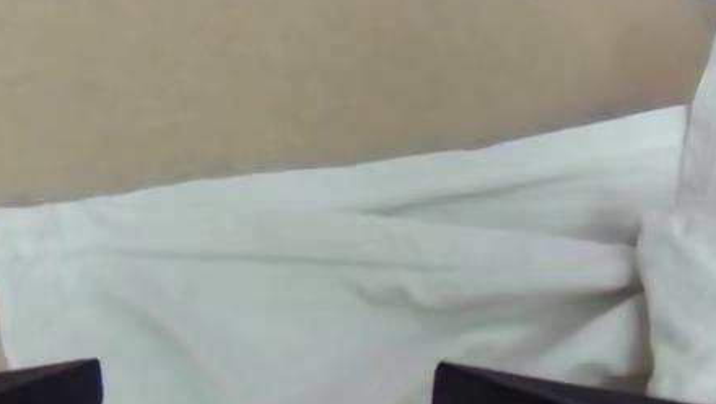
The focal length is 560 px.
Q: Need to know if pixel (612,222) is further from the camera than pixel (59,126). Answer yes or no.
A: Yes
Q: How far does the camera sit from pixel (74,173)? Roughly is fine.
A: 8 inches
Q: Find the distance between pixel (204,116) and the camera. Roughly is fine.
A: 9 inches
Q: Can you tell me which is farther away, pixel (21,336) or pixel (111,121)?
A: Pixel (111,121)
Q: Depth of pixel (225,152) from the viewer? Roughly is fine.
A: 9 inches
